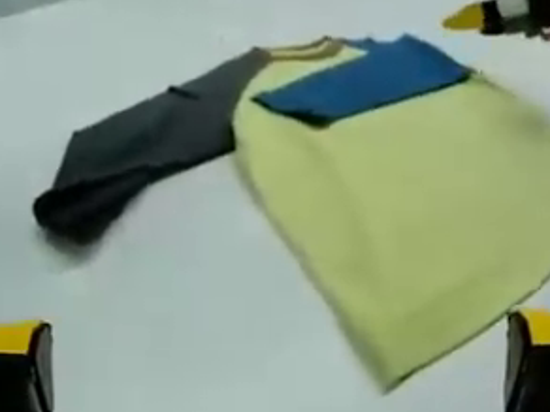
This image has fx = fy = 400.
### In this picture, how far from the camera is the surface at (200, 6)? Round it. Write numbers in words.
seventy-two centimetres

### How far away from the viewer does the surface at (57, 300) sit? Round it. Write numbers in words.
twenty-two centimetres

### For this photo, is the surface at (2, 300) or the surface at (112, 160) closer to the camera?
the surface at (2, 300)

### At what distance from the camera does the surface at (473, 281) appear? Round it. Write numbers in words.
twenty-three centimetres

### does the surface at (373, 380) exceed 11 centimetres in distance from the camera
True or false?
true

